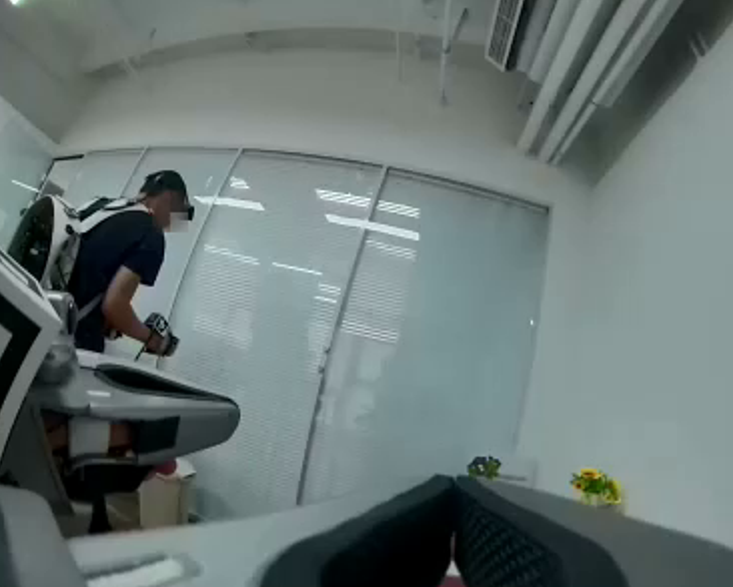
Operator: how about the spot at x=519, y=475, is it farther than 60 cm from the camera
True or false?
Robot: true
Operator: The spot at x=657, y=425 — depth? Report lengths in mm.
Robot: Around 618 mm.
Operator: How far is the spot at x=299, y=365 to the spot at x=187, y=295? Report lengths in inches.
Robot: roughly 35.5 in
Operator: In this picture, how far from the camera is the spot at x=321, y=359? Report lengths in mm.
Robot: Estimated at 1624 mm.
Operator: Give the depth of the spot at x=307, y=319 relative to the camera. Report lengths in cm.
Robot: I'd say 170.1 cm.
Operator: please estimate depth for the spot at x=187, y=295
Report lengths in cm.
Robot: It's about 191.2 cm away.
